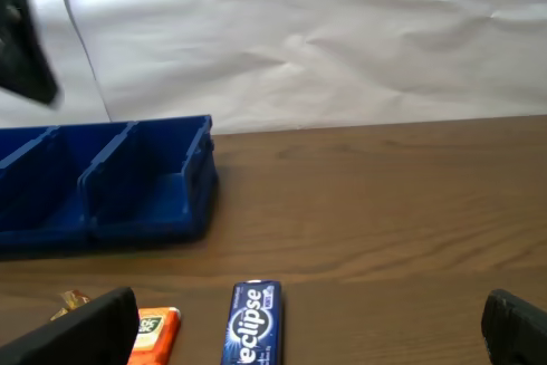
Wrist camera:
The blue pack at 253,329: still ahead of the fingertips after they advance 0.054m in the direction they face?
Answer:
Yes.
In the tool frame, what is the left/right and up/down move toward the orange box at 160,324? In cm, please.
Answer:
Left by 11.7cm, down by 15.3cm.
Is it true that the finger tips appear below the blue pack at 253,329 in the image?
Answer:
No.
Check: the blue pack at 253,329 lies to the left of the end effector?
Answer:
Yes.
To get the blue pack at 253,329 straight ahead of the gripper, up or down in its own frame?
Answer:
Down.
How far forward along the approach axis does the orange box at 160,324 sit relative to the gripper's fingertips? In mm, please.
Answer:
113mm.
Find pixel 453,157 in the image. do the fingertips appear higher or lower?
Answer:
Lower.
